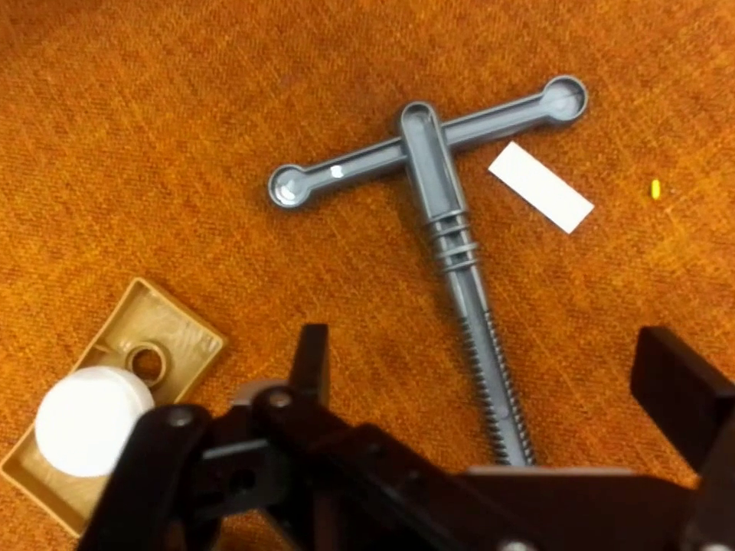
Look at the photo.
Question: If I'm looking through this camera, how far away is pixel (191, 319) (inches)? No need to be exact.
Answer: Close to 8 inches.

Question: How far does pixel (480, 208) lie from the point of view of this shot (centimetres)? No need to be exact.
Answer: Approximately 20 centimetres.

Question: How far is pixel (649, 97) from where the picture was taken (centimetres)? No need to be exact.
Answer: That's 19 centimetres.

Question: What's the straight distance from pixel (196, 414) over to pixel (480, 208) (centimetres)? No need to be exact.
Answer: Somewhere around 12 centimetres.

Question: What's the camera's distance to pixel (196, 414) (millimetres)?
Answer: Somewhere near 109 millimetres.

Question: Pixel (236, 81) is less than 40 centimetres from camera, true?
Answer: yes

